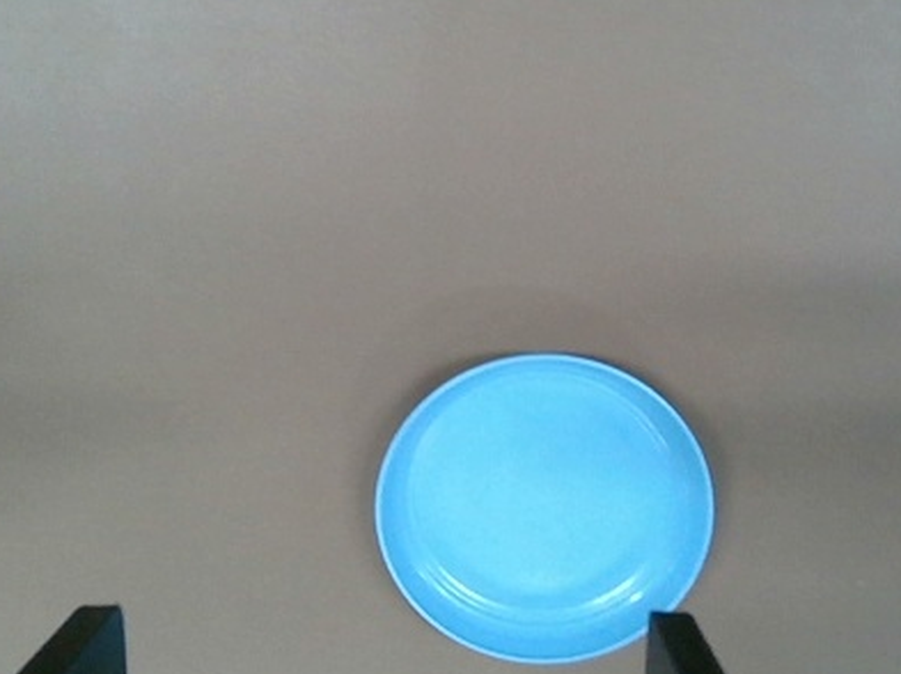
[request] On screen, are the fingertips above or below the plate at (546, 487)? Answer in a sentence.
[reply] The fingertips appear below the plate at (546, 487) in the picture.
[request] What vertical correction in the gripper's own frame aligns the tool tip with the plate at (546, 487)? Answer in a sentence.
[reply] The up/down move of the end effector in its own frame that lines it up with the plate at (546, 487) is 9.0 centimeters down.
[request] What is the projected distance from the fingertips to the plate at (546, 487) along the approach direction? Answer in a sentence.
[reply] Only counting the approach direction, the plate is forward of the fingertip plane by 36.0 centimeters.
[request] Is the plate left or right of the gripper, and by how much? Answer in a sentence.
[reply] Seen from the wrist camera, the plate is offset from the fingertips by 7.1 centimeters right.
